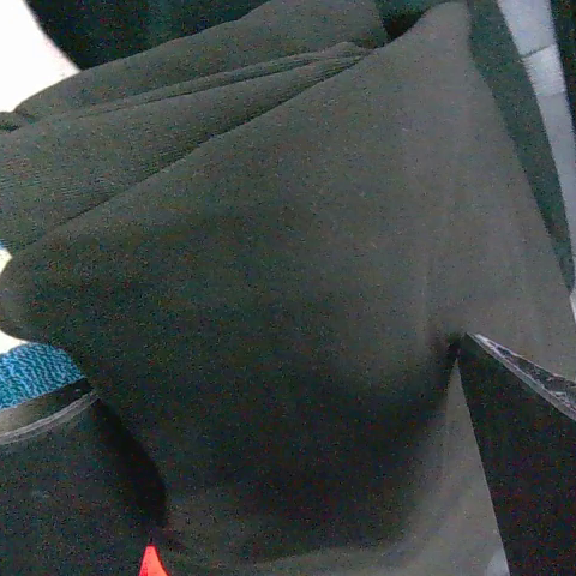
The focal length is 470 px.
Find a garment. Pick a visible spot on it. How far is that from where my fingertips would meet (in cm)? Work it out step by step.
Where the fingertips would meet: at (318, 342), depth ~ 14.9 cm
Garment: at (257, 216), depth ~ 11.1 cm
Forward = object depth - fingertip depth = 11.1 - 14.9 = -3.8 cm
Right of the fingertips ~ -1.4 cm
Down from the fingertips ~ -3.4 cm
Total distance = sqrt(forward**2 + right**2 + down**2) = sqrt((-3.8)**2 + (-1.4)**2 + (-3.4)**2) = 5.3 cm
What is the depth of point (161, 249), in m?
0.10
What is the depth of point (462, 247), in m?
0.17
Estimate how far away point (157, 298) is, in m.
0.10
